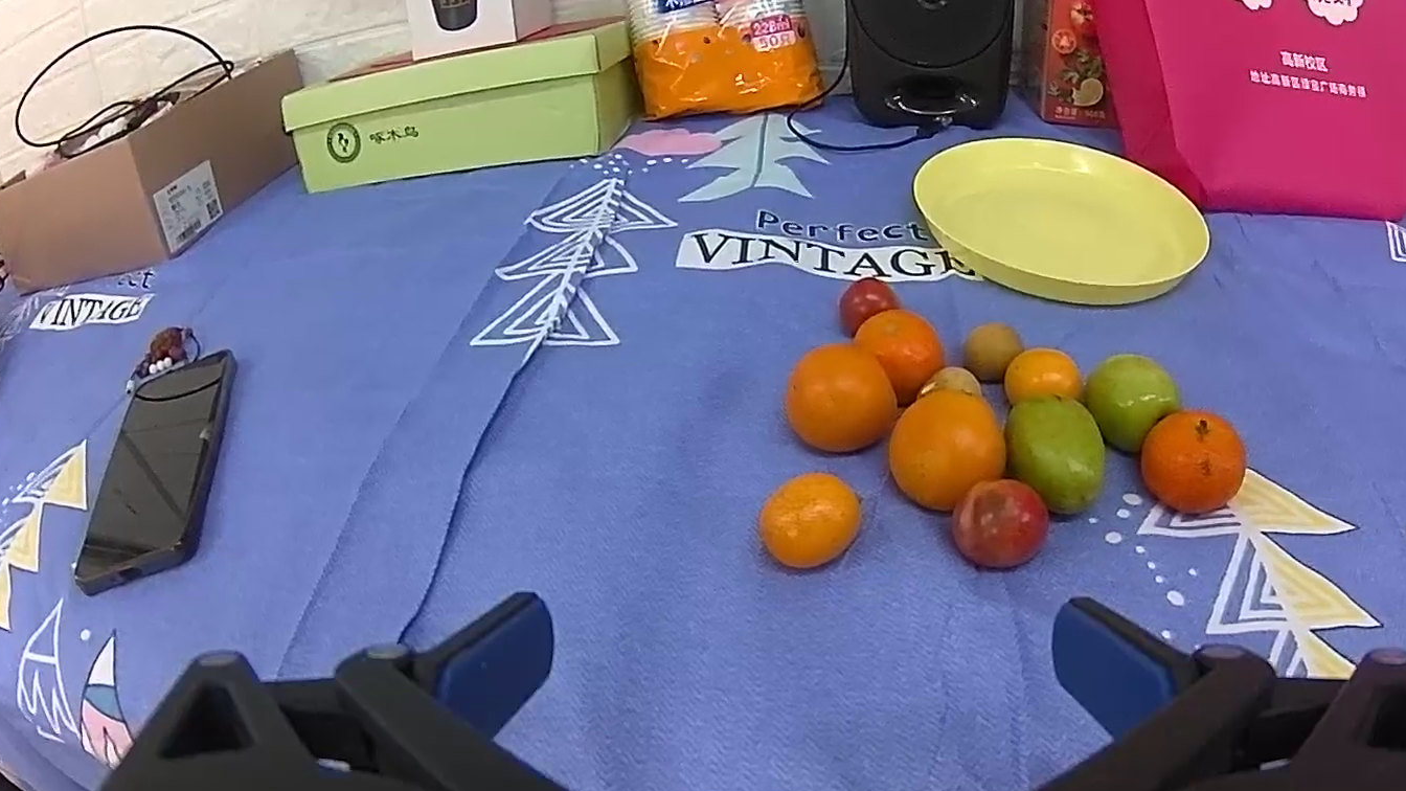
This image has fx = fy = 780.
[request] Want the big orange at (948, 438) closer to the image centre? Push it from which side, right or left?
[reply] right
[request] Which one would leave less free room on a small plate if set down on it, the cardboard box at (559, 94) or the small orange at (814, 515)?
[reply] the cardboard box
